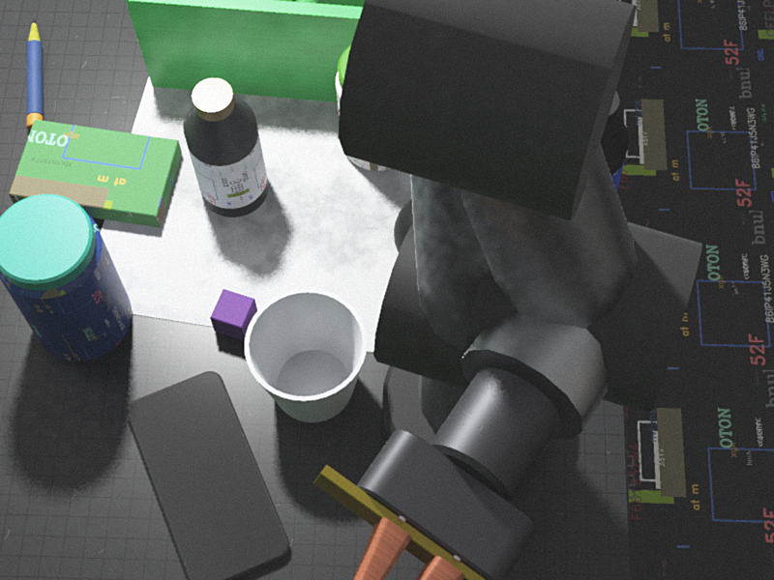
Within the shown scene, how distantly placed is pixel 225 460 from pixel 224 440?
0.053 ft

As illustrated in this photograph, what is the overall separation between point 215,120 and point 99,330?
181 mm

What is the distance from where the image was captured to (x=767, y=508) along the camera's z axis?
6.477ft

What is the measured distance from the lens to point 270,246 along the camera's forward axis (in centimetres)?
111.3

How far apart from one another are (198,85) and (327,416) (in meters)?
0.266

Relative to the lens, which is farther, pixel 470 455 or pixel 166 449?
pixel 166 449

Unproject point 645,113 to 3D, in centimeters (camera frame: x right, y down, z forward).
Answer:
(43.0, -29.4, 227.4)

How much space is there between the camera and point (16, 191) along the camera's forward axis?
1.117 meters

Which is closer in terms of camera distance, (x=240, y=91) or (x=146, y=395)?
(x=146, y=395)

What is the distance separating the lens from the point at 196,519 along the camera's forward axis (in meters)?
1.006

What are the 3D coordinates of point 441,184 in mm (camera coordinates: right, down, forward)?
(26, -50, 647)

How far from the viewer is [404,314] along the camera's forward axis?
2.775 feet

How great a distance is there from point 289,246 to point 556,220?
490 mm

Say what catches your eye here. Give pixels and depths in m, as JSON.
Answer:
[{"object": "cup", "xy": [307, 352], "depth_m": 1.068}, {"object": "box", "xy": [100, 171], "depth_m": 1.124}]

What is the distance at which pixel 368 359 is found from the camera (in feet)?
3.505

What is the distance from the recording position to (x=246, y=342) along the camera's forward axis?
0.989 metres

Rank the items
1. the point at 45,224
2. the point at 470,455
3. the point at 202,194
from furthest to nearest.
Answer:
the point at 202,194
the point at 45,224
the point at 470,455

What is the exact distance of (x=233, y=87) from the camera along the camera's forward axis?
1.170m
